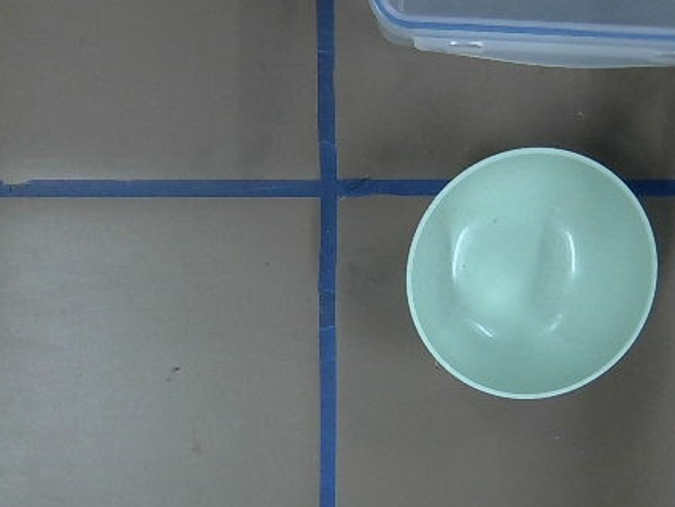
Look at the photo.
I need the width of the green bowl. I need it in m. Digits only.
0.134
